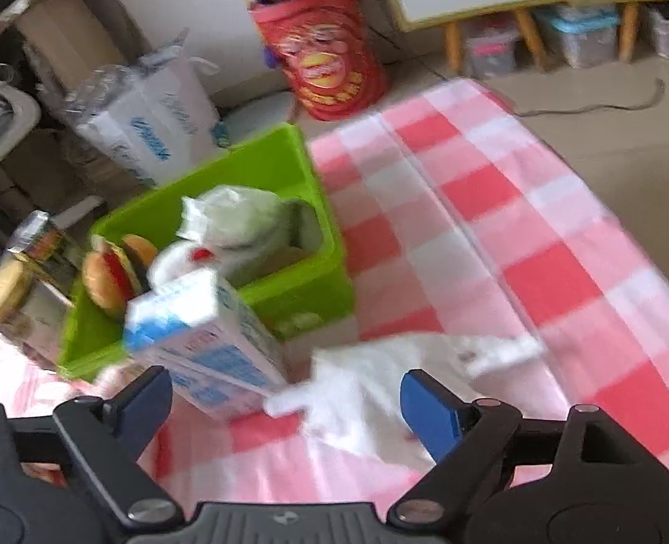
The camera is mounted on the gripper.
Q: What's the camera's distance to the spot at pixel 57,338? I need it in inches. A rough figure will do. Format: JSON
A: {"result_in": 16}
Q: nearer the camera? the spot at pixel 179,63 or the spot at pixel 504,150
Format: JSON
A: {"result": "spot at pixel 504,150"}
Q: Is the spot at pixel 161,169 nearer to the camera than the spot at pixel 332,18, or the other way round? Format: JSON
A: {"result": "spot at pixel 332,18"}
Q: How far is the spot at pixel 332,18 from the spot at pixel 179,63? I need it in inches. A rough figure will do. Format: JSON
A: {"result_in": 16}
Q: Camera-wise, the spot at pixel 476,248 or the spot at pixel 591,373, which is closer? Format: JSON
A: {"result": "spot at pixel 591,373"}
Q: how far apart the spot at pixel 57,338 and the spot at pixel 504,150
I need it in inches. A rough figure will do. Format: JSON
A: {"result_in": 19}
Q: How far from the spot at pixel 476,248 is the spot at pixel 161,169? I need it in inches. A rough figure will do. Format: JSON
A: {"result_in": 40}
